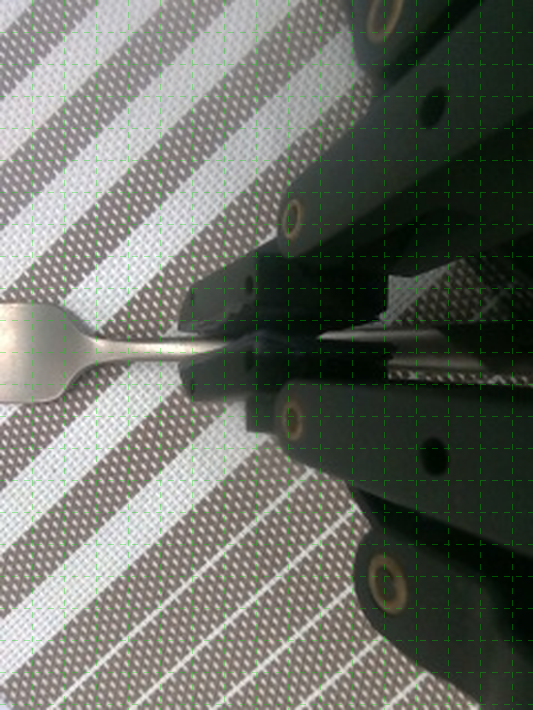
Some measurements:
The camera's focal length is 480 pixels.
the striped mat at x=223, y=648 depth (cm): 10.5
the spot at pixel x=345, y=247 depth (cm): 7.6
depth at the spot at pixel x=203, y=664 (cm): 10.5
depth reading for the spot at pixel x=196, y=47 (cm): 11.3
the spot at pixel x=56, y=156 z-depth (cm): 11.4
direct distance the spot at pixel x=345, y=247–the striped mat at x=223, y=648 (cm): 9.1
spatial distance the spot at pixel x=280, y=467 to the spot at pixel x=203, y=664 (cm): 4.8
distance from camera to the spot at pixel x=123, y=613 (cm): 10.7
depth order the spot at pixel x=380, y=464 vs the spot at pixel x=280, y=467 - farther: spot at pixel x=280, y=467
